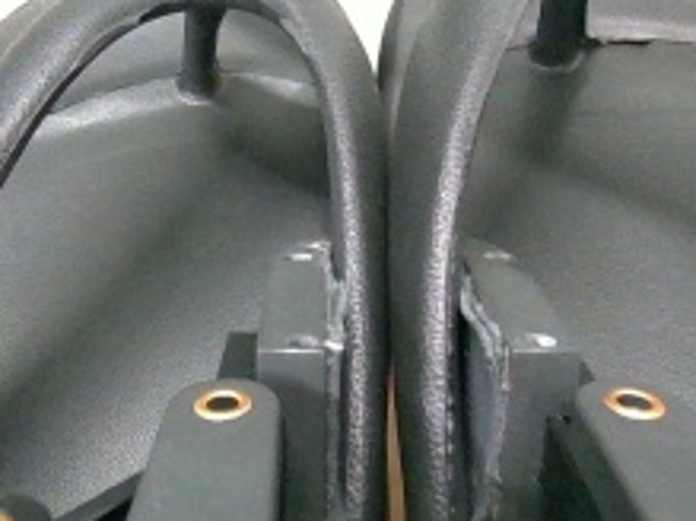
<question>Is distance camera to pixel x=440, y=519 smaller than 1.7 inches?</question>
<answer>No.</answer>
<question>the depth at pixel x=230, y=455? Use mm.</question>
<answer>The depth is 63 millimeters.</answer>
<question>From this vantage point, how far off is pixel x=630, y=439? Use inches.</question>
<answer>Approximately 2.6 inches.</answer>
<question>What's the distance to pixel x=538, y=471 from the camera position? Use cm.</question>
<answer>7.7 centimeters or so.</answer>
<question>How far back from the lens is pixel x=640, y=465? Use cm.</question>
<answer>That's 6.2 centimeters.</answer>
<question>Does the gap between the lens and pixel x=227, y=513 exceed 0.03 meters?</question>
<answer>Yes.</answer>
